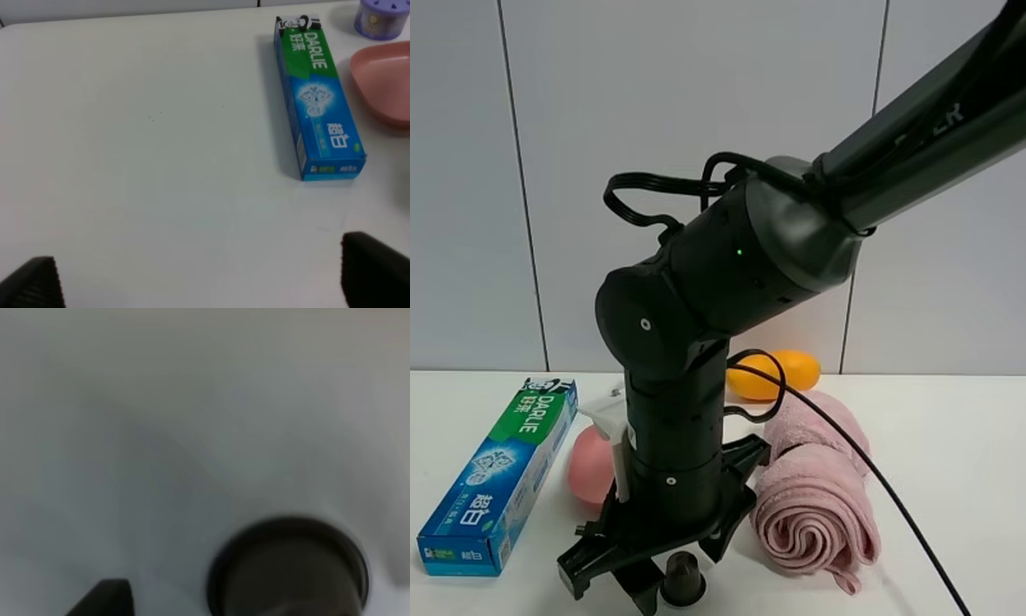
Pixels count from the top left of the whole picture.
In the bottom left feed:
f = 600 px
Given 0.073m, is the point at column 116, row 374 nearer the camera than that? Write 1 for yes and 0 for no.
0
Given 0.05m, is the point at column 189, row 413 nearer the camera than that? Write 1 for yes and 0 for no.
0
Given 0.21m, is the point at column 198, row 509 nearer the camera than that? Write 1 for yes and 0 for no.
1
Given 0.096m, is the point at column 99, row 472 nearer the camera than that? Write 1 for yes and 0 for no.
0
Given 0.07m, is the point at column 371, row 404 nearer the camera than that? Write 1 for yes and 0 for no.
0
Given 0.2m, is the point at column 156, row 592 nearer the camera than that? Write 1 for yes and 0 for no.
1
